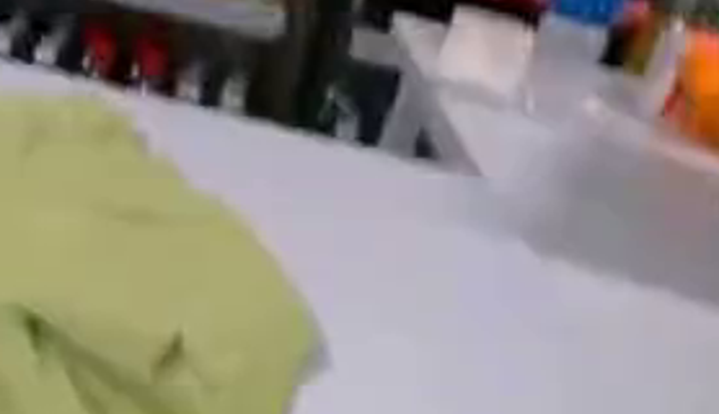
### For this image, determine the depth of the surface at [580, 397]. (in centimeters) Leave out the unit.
38.1

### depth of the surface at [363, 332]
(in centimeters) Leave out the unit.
37.5

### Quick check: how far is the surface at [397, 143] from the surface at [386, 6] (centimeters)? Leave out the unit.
24.8

